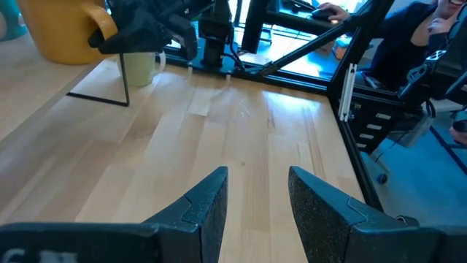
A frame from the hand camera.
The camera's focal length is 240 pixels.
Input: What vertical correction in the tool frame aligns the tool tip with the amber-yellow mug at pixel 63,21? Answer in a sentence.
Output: In the eye-in-hand camera, the up/down gap between the gripper's aim and the amber-yellow mug at pixel 63,21 is 0.09 m up.
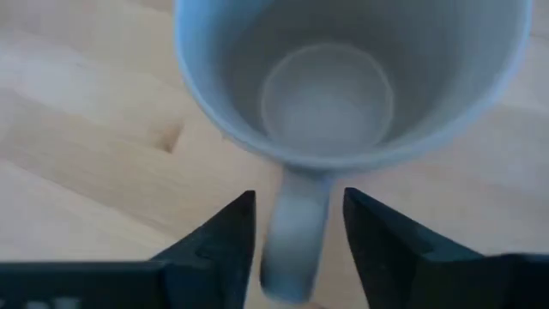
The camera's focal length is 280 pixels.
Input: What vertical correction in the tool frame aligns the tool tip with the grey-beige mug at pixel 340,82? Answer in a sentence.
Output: In the eye-in-hand camera, the up/down gap between the gripper's aim and the grey-beige mug at pixel 340,82 is 0.04 m up.
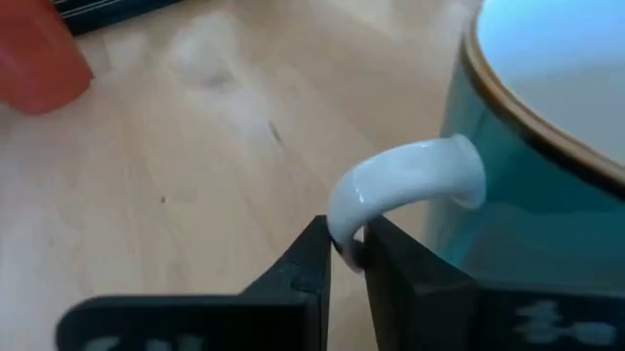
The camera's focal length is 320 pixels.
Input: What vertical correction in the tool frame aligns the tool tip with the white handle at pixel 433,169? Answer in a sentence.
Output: In the eye-in-hand camera, the up/down gap between the gripper's aim and the white handle at pixel 433,169 is 0.03 m up.
